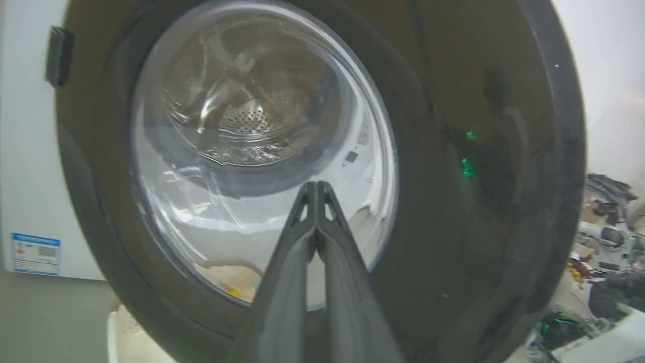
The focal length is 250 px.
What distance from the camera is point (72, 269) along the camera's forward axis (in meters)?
0.459

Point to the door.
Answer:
(453, 201)

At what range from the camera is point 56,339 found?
402 mm

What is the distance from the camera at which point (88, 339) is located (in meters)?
0.428

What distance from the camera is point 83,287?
48.5 cm

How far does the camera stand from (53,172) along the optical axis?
0.347m

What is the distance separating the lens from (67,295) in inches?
18.07

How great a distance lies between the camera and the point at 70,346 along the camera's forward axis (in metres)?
0.405

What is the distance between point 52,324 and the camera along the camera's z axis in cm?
41.3
